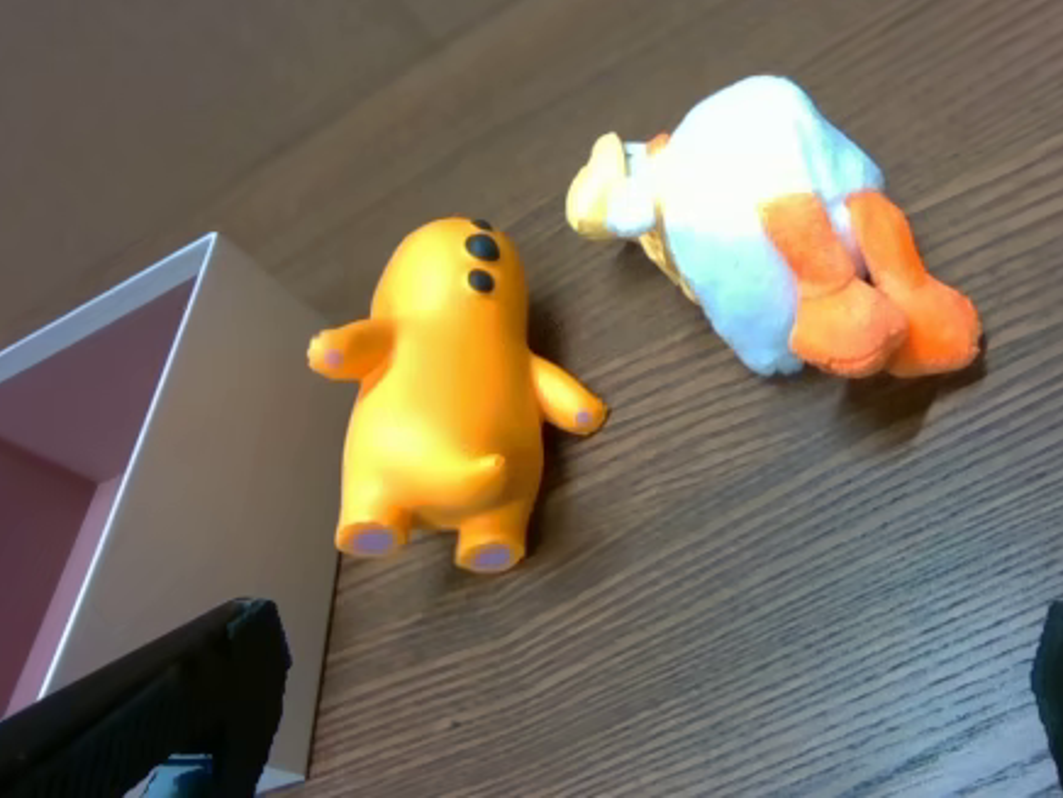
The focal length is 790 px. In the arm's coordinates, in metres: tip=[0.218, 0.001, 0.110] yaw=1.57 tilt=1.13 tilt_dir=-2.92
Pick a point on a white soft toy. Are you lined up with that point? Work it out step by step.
White soft toy: at (757, 211)
Spot straight below the gripper: below the picture
Error right in the picture ≈ 0.003 m
Error up in the picture ≈ 0.140 m
Picture right, in the arm's axes = (cos(yaw), sin(yaw)) = (cos(1.57), sin(1.57)) = (0.001, 1.000)
Picture up, in the arm's axes = (-sin(yaw), cos(yaw)) = (-1.000, 0.001)
Move = error right × picture right + error up × picture up = 0.003 × (0.001, 1.000) + 0.140 × (-1.000, 0.001) = (-0.140, 0.003) m
Goal = tip + move = (0.218, 0.001) + (-0.140, 0.003) = (0.078, 0.004) m
Length of the move = √((-0.140)² + 0.003²) = 0.140 m
Lined up (within 0.02 m)? 0.140 ≥ 0.02, so no
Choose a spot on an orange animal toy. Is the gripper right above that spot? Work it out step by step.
Orange animal toy: at (457, 386)
Spot straight below the gripper: below the picture
Error right in the picture ≈ -0.106 m
Error up in the picture ≈ 0.118 m
Picture right, in the arm's axes = (cos(yaw), sin(yaw)) = (cos(1.57), sin(1.57)) = (0.001, 1.000)
Picture up, in the arm's axes = (-sin(yaw), cos(yaw)) = (-1.000, 0.001)
Move = error right × picture right + error up × picture up = -0.106 × (0.001, 1.000) + 0.118 × (-1.000, 0.001) = (-0.118, -0.106) m
Goal = tip + move = (0.218, 0.001) + (-0.118, -0.106) = (0.100, -0.105) m
Length of the move = √((-0.118)² + (-0.106)²) = 0.159 m
Lined up (within 0.02 m)? 0.159 ≥ 0.02, so no
